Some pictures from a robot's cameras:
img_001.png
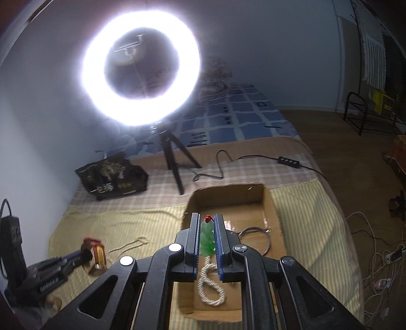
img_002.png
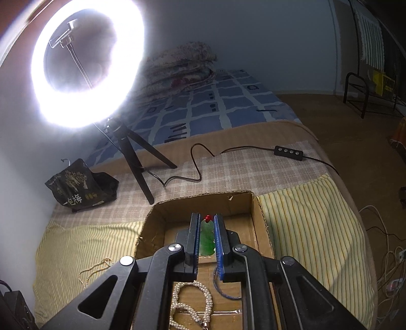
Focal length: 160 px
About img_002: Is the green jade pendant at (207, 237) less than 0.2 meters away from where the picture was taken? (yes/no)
yes
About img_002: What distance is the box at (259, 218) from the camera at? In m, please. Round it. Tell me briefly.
Close to 0.20 meters.
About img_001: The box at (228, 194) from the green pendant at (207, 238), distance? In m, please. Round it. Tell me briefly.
I'd say 0.24 meters.
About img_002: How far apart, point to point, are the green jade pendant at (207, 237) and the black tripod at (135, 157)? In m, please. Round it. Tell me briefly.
I'd say 0.25 meters.
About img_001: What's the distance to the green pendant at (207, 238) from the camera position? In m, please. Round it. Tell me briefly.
Roughly 0.12 meters.
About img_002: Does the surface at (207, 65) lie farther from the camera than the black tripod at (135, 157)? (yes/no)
yes
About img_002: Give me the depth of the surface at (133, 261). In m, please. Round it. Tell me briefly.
0.06 meters.
